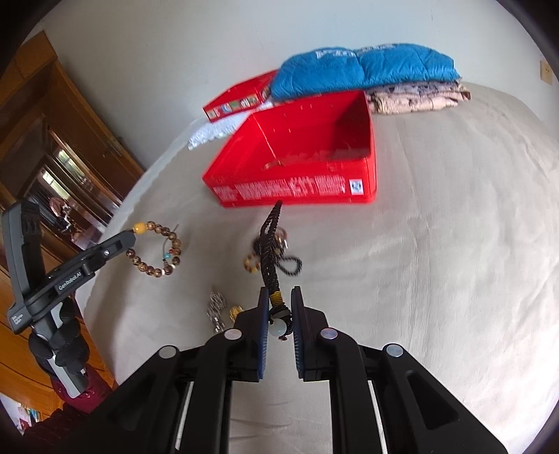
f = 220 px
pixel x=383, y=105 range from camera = 0.335 metres
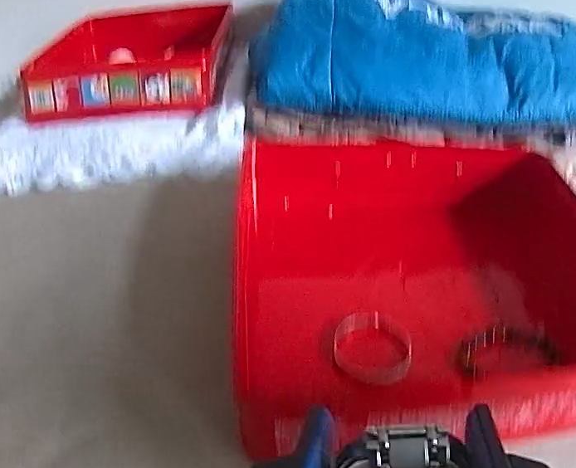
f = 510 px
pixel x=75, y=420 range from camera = 0.272 metres
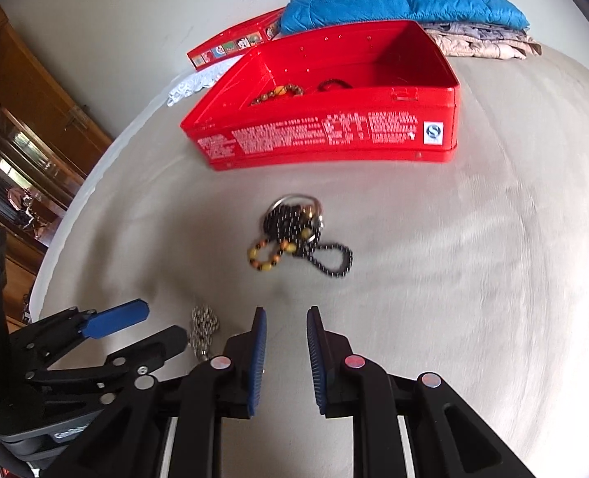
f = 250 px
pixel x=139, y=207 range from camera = 0.294 metres
